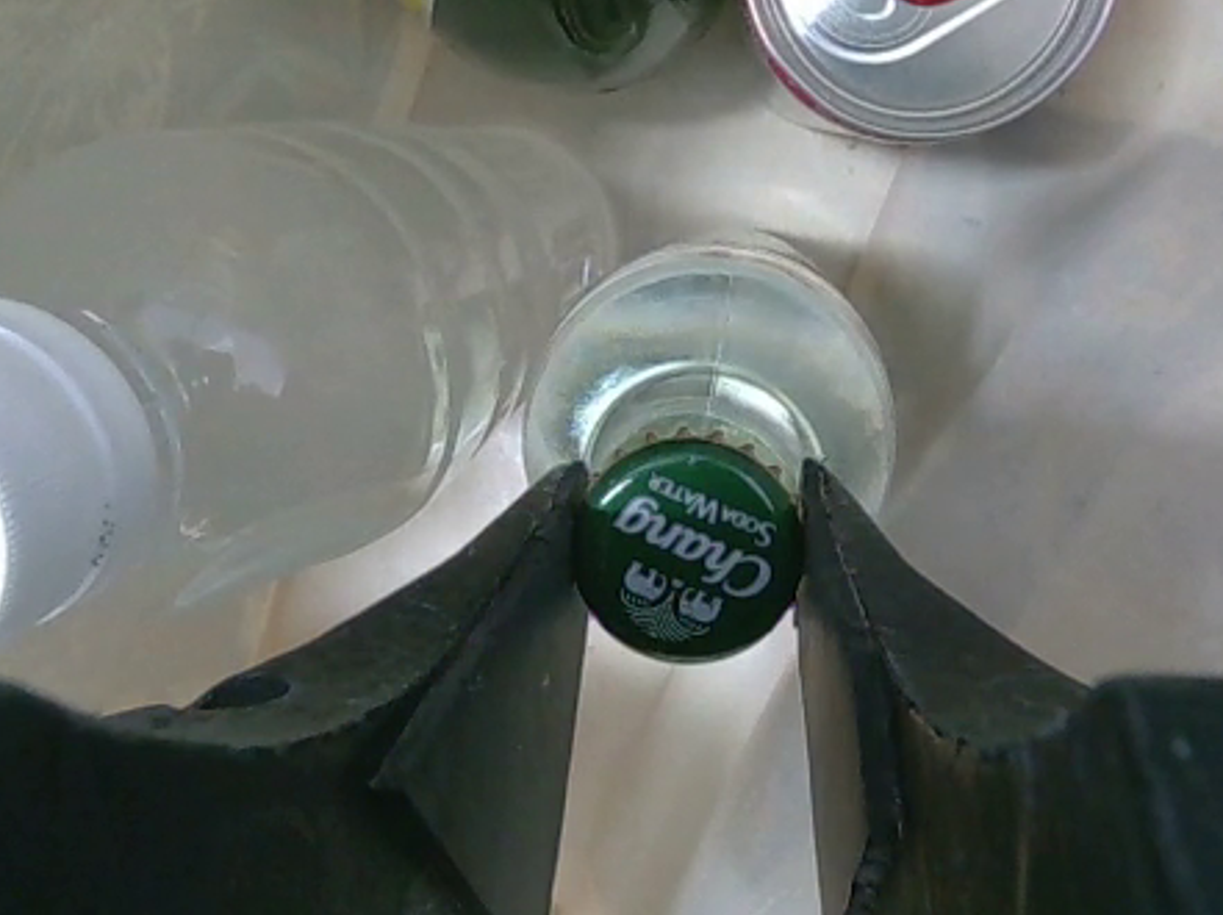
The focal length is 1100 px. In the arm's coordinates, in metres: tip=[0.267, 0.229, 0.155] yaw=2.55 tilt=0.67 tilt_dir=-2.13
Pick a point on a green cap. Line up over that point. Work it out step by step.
Green cap: at (689, 544)
Spot straight below the gripper: (692, 494)
Offset right in the picture ≈ 0.001 m
Offset up in the picture ≈ 0.002 m
Picture right, in the arm's axes = (cos(yaw), sin(yaw)) = (cos(2.55), sin(2.55)) = (-0.830, 0.558)
Picture up, in the arm's axes = (-sin(yaw), cos(yaw)) = (-0.558, -0.830)
Move = offset right × picture right + offset up × picture up = 0.001 × (-0.830, 0.558) + 0.002 × (-0.558, -0.830) = (-0.002, -0.001) m
Goal = tip + move = (0.267, 0.229) + (-0.002, -0.001) = (0.265, 0.228) m
Distance to move = √((-0.002)² + (-0.001)²) = 0.002 m
Already lined up (within 0.02 m)? 0.002 < 0.02, so yes
